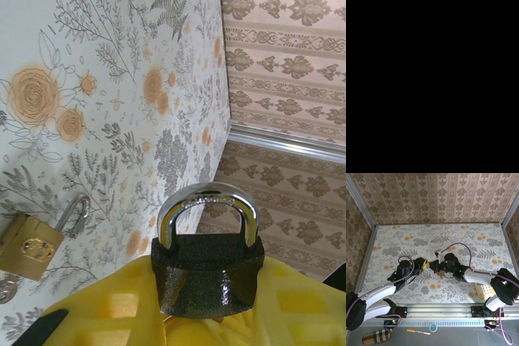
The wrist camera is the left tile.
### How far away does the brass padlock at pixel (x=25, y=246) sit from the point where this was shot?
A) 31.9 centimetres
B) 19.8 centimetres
B

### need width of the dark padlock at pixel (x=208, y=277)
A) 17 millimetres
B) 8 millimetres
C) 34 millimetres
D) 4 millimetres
C

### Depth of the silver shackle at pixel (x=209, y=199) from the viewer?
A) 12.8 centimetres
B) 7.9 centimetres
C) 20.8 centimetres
B

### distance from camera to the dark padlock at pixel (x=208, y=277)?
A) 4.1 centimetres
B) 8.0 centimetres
B

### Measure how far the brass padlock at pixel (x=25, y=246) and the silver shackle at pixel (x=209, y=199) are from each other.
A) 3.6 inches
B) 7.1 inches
B

